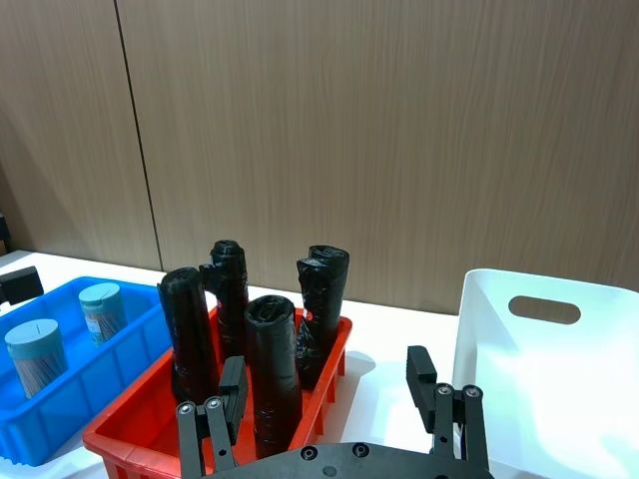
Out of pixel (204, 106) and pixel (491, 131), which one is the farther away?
pixel (204, 106)
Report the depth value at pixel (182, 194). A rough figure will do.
~69 cm
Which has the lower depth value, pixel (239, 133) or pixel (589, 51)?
pixel (589, 51)
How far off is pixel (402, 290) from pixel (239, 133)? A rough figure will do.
~36 cm
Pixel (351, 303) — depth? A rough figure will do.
~65 cm
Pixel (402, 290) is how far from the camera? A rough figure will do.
~63 cm
